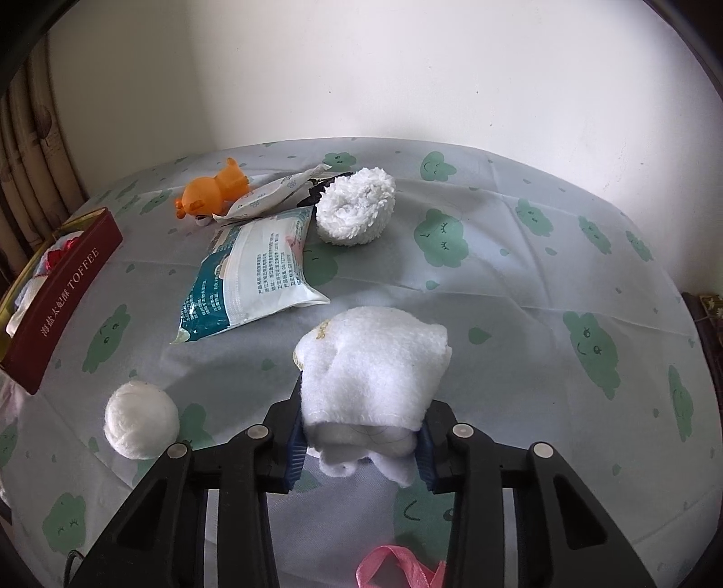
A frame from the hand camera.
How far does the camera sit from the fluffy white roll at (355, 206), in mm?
about 165 mm
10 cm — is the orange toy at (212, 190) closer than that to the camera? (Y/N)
N
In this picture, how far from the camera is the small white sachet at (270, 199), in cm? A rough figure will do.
about 19 cm
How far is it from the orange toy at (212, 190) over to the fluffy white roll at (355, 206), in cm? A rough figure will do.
about 16 cm
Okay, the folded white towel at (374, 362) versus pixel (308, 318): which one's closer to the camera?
the folded white towel at (374, 362)
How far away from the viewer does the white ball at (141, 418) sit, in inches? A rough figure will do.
about 3 in
